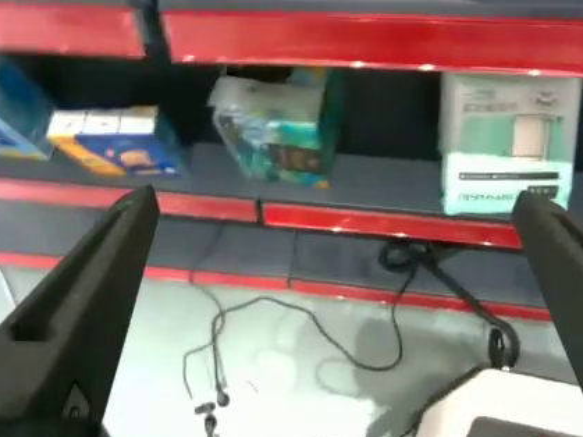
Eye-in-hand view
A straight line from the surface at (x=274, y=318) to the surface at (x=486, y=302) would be 49.0 centimeters long.
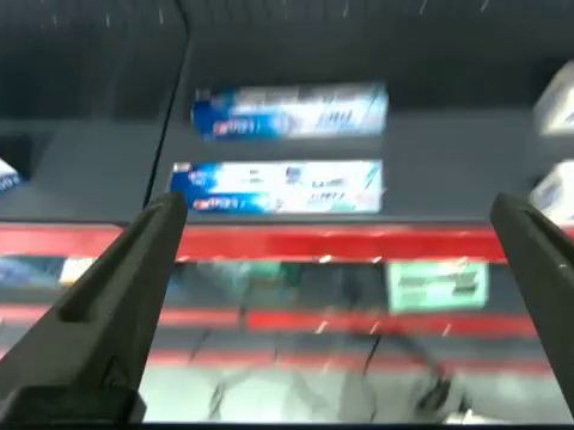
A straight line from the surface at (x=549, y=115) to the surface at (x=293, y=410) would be 99.8 centimeters long.
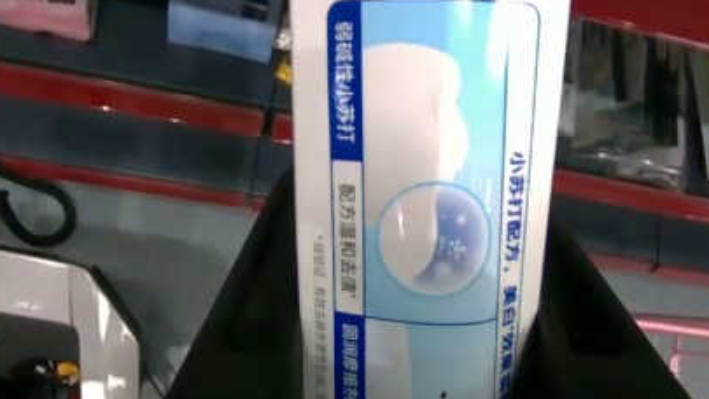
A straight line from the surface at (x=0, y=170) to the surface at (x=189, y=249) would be 34.4 centimeters long.
